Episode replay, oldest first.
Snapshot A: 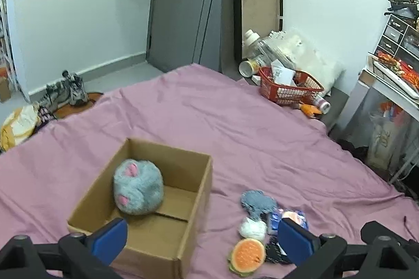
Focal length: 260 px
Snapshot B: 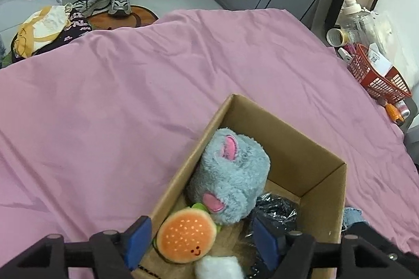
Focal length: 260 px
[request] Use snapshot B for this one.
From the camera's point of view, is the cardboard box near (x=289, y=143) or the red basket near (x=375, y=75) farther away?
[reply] The red basket.
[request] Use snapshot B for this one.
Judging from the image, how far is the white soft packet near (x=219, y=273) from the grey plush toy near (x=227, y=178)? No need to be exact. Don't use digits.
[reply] Nine centimetres.
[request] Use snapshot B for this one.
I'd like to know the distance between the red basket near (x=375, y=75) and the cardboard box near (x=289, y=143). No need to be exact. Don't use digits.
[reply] Forty-four centimetres.
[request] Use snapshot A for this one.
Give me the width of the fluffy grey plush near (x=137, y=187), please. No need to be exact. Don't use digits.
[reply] Eight centimetres.
